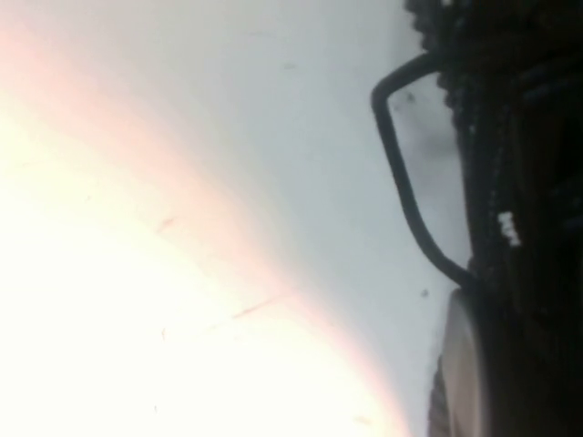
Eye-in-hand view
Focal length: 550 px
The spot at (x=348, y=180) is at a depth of 13.9 cm.
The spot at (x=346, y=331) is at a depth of 15.4 cm.
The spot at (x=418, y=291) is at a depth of 14.9 cm.
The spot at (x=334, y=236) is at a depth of 14.4 cm.
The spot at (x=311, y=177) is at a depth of 13.9 cm.
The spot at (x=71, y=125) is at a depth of 13.6 cm.
